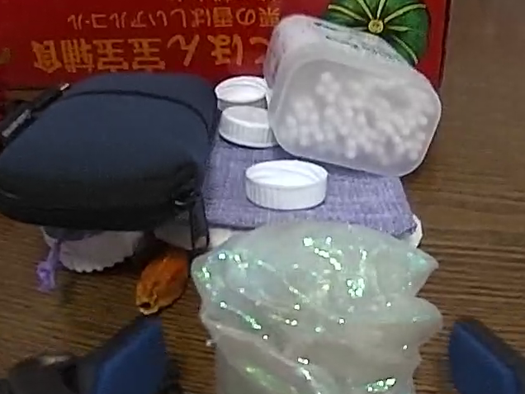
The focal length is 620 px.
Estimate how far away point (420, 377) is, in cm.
17.9
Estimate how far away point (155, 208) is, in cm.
18.0
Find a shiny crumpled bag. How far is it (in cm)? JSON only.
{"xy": [315, 338], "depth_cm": 13.2}
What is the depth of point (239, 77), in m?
0.336
